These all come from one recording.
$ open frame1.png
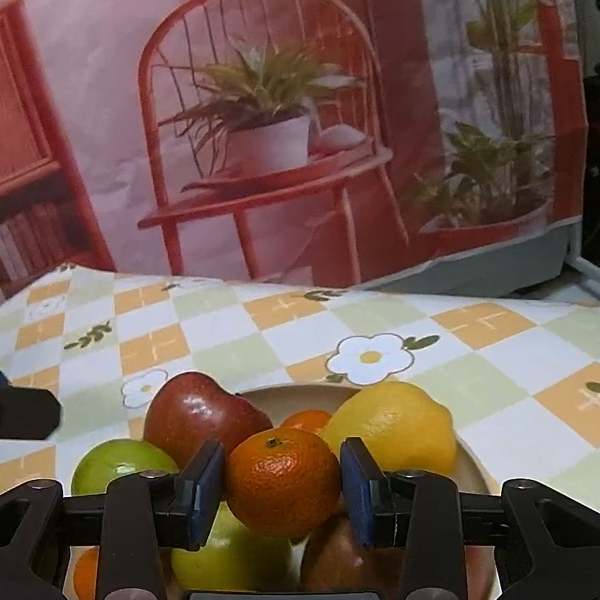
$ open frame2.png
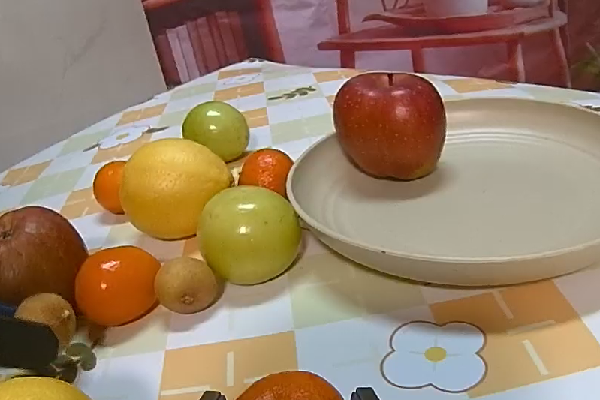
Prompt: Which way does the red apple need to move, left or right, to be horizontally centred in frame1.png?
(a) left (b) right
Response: b

